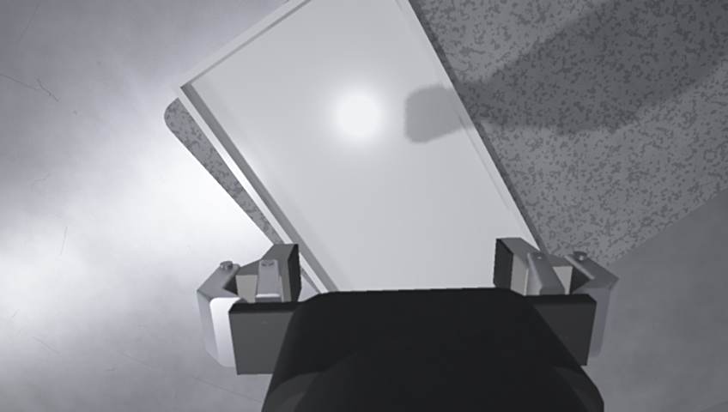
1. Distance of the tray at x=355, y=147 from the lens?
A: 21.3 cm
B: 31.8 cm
B
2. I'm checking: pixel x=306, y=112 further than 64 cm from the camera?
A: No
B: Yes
A
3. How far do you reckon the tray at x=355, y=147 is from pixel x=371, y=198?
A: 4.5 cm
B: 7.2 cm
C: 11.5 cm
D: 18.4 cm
A
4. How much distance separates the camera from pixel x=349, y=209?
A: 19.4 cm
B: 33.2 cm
B
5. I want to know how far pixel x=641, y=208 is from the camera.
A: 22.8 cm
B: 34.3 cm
B
